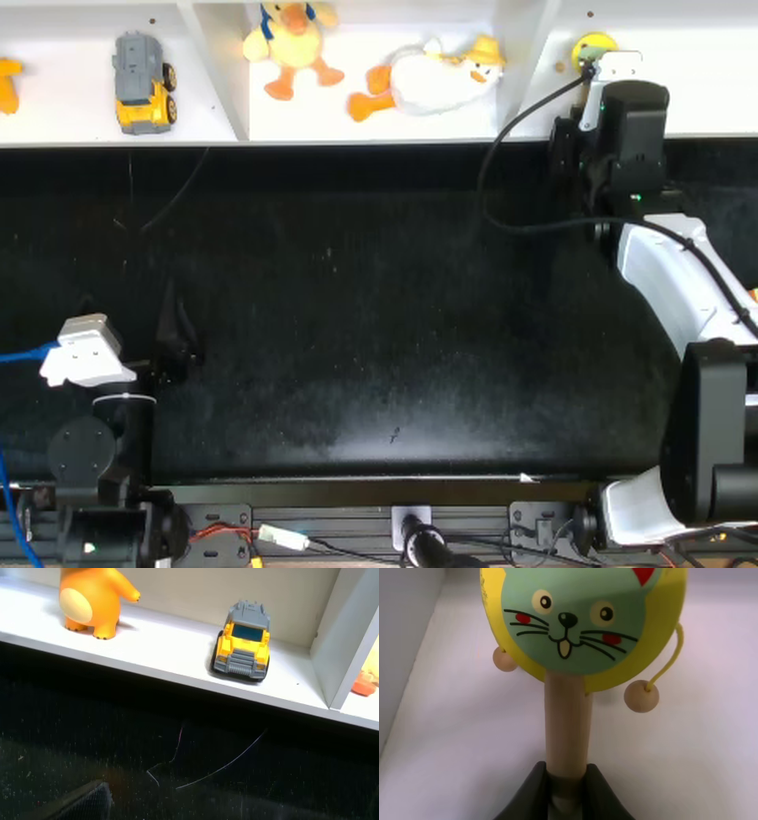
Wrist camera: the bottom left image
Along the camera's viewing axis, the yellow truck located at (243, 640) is 29.1 centimeters out.
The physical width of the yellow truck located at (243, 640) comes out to 5.7 centimeters.
